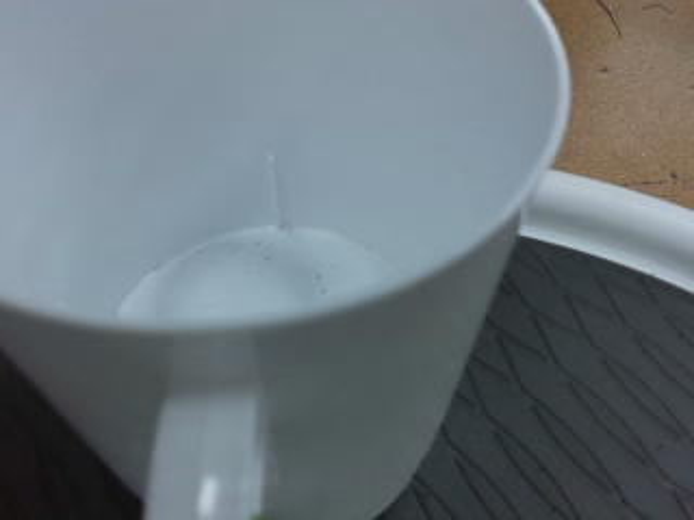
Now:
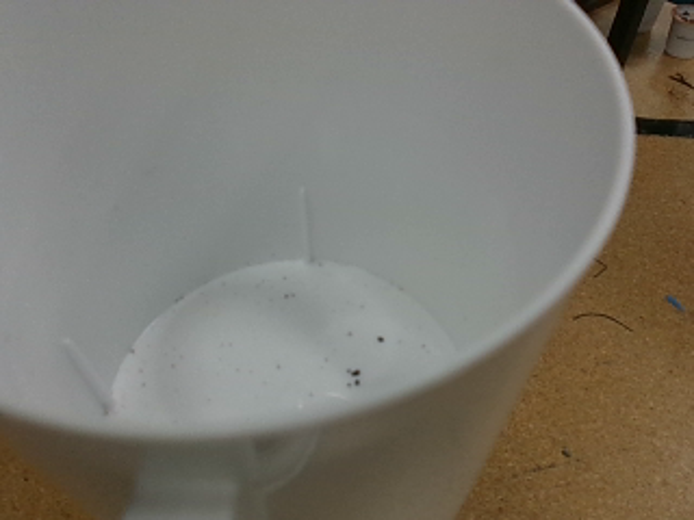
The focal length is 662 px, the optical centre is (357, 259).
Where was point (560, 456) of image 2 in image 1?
[668, 177]
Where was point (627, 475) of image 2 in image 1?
out of view
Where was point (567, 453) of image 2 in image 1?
[674, 176]
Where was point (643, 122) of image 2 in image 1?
out of view
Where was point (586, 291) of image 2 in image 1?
out of view
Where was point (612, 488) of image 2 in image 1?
out of view
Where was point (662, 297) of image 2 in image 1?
out of view
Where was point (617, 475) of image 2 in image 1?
out of view
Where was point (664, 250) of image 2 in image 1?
out of view
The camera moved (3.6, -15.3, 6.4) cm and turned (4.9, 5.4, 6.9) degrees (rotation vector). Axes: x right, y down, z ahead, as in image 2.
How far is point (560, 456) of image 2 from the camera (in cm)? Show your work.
Match in image 1: (668, 177)
Lens distortion: small
Corrected for the turn = (668, 177) rotated by (-4.9, -5.4, -6.9) degrees = (585, 205)
Disparity in y = 205 - 456 = -251 px
Pixels from centre = 205 - 259 = -54 px
Depth = (focal length * move down - pixels from centre * move ahead) / disparity = (662 * (-15.3) - (-54) * 6.4) / (-251) = (-10128.6 - (-345.6)) / (-251) = -9783 / (-251) = 39.0 cm
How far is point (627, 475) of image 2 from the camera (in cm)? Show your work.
Match in image 1: out of view, so can't triangulate
Estimated depth: about 38.7 cm
